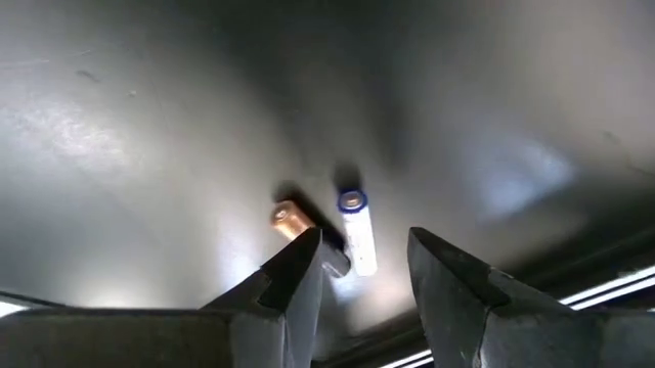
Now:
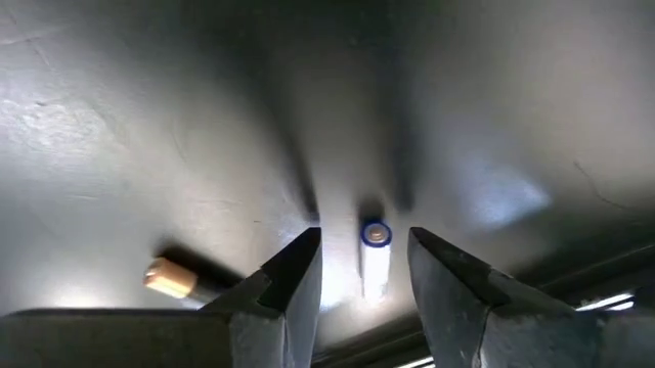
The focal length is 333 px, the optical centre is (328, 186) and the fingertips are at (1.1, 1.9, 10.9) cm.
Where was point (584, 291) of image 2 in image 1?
[624, 262]
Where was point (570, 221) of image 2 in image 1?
[601, 197]
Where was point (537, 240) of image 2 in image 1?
[563, 218]
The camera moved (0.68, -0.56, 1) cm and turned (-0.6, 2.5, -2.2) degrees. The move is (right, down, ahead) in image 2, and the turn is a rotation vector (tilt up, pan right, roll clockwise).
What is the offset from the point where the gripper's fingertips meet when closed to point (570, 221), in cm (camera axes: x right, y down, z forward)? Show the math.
In image 1: (601, 197)
Lens distortion: small
Corrected for the turn = (601, 197) rotated by (0.6, -2.5, 2.2) degrees = (577, 203)
Parallax in y = 203 - 221 = -18 px
Pixels from centre = 203 - 186 = 17 px
Depth = (focal length × move down - pixels from centre × move ahead) / parallax = (333 × (-0.56) - 17 × 1) / (-18) = (-186.48 - 17) / (-18) = -203.48 / (-18) = 11.3 cm
Right of the camera = (x - centre x) × depth / focal length = (570 - 328) × 11.3 / 333 = 8.2 cm
Down from the camera = (y - centre y) × depth / focal length = (221 - 186) × 11.3 / 333 = 1.2 cm
Offset = (right, down, depth) - fingertips = (8.2, 1.2, 11.3) - (1.1, 1.9, 10.9) = (7.1, -0.7, 0.4) cm
Would the fingertips close on that exact spot? no
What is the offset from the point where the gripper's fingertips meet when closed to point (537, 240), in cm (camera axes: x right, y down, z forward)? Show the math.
In image 1: (563, 218)
Lens distortion: small
Corrected for the turn = (563, 218) rotated by (0.6, -2.5, 2.2) degrees = (540, 222)
Parallax in y = 222 - 240 = -18 px
Pixels from centre = 222 - 186 = 36 px
Depth = (focal length × move down - pixels from centre × move ahead) / parallax = (333 × (-0.56) - 36 × 1) / (-18) = (-186.48 - 36) / (-18) = -222.48 / (-18) = 12.4 cm
Right of the camera = (x - centre x) × depth / focal length = (537 - 328) × 12.4 / 333 = 7.8 cm
Down from the camera = (y - centre y) × depth / focal length = (240 - 186) × 12.4 / 333 = 2.0 cm
Offset = (right, down, depth) - fingertips = (7.8, 2.0, 12.4) - (1.1, 1.9, 10.9) = (6.7, 0.1, 1.5) cm
Would the fingertips close on that exact spot? no
